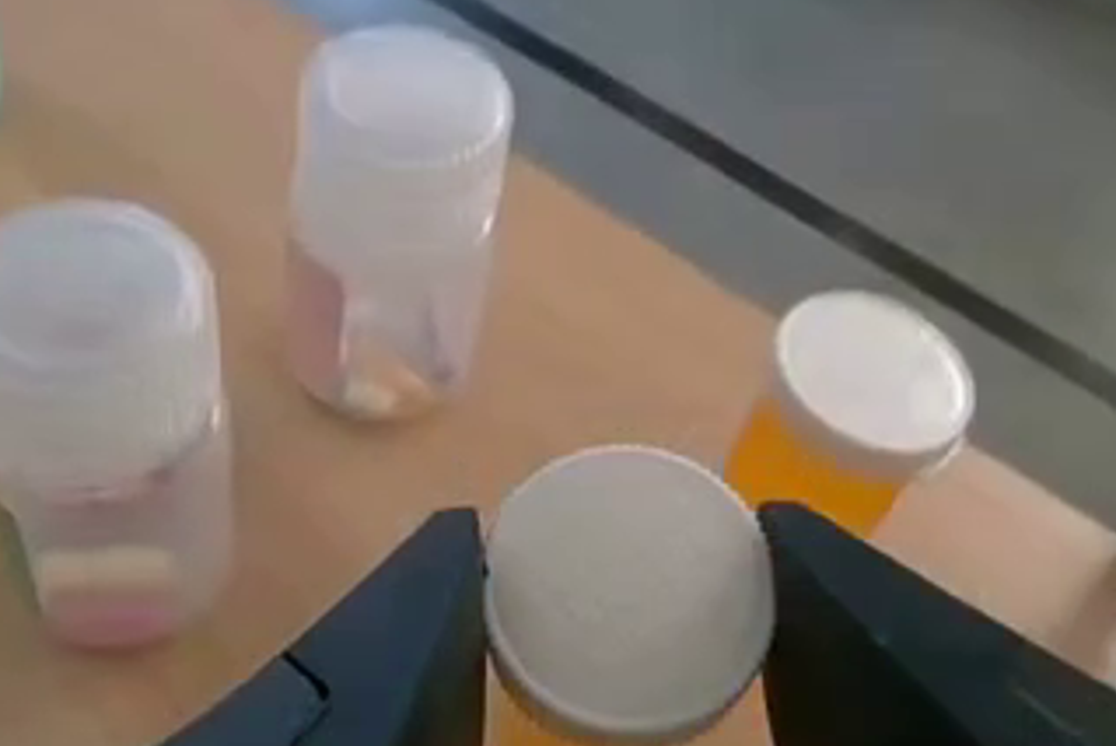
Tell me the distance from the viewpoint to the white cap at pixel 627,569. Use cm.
9.6
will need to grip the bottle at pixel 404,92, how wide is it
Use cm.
3.1
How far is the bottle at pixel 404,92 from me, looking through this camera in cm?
16.7
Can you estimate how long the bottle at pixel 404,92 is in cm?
6.7
